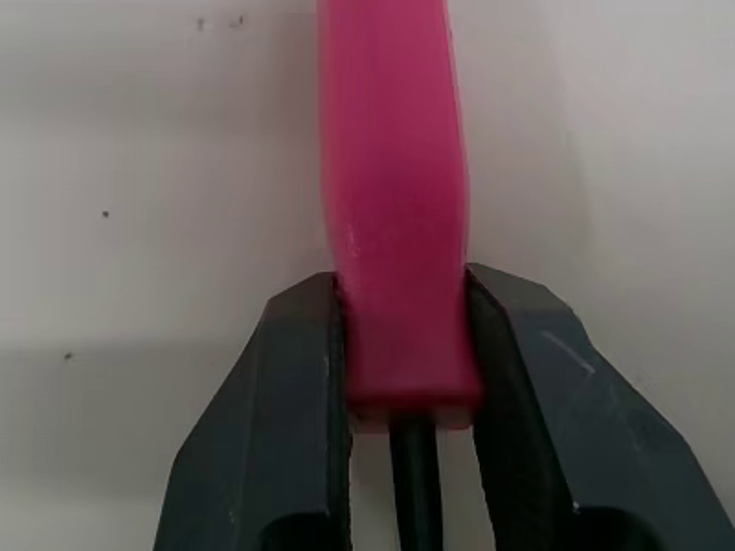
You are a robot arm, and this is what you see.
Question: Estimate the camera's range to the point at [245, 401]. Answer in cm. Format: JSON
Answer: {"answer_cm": 7.0}

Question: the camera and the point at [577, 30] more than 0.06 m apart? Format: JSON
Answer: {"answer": true}

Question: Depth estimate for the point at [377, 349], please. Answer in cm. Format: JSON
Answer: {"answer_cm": 8.5}

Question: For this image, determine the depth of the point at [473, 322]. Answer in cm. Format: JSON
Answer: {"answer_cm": 8.7}

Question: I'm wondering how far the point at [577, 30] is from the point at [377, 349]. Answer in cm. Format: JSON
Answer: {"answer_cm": 8.1}

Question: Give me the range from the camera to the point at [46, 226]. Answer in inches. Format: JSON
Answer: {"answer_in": 4.2}

